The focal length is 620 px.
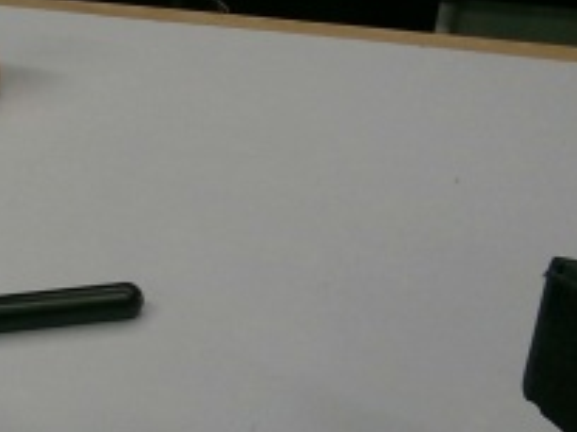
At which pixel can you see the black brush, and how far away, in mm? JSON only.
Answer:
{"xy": [21, 309], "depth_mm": 186}

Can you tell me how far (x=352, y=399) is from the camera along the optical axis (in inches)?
6.99

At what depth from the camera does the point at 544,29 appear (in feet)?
5.224

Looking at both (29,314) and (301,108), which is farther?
(301,108)

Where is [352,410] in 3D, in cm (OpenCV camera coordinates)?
(1.7, 5.4, 17.4)

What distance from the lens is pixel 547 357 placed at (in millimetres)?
91

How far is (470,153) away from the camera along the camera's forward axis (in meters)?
0.305

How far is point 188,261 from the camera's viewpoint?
0.750ft

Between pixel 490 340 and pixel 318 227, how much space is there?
77mm

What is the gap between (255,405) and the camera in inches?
6.84

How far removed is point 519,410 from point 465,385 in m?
0.015

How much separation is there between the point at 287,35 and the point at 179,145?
0.576 ft

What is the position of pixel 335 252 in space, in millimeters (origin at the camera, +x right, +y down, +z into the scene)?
(16, 14, 237)

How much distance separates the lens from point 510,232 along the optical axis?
0.251m

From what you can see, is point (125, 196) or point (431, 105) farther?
point (431, 105)

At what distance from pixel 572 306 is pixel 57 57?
399 mm

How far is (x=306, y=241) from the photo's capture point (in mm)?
242

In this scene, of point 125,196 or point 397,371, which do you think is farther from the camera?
point 125,196
